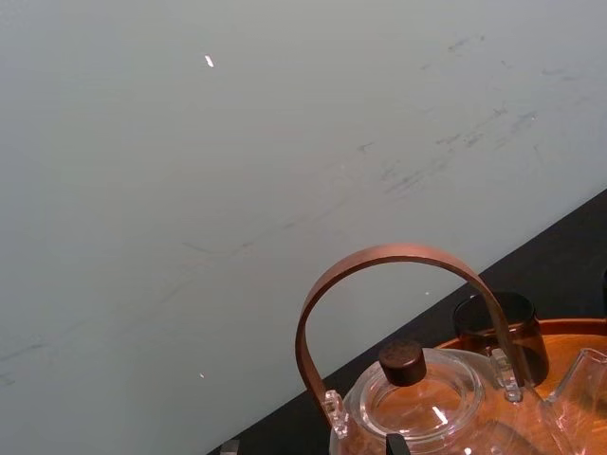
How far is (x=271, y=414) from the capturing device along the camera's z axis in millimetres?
474

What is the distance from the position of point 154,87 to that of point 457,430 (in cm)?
37.1

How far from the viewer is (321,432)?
40.7cm

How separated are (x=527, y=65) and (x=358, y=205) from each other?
0.907ft

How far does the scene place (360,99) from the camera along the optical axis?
41.7 centimetres

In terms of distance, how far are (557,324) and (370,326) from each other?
209 millimetres

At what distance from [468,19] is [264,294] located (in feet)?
1.295

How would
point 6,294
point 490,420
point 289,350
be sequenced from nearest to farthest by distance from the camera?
point 490,420, point 6,294, point 289,350

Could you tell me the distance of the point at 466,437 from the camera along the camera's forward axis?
180 mm

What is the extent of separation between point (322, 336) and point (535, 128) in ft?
1.267

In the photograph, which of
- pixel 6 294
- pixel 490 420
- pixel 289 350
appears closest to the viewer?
pixel 490 420

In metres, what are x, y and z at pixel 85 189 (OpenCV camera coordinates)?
(-0.219, -0.038, 0.370)

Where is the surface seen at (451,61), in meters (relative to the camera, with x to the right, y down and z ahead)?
(0.169, -0.194, 0.435)

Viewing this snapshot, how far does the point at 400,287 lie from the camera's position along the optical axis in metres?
0.482

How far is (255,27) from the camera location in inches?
14.63

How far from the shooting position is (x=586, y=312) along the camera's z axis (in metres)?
0.365

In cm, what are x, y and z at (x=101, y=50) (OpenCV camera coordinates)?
(-19.0, -16.5, 34.6)

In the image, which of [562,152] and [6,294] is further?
[562,152]

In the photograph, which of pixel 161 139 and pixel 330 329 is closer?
pixel 161 139

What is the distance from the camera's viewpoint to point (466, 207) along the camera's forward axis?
0.485 meters

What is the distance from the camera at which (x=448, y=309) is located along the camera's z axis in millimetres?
477

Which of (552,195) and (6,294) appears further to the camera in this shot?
(552,195)

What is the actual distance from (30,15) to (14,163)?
132 millimetres
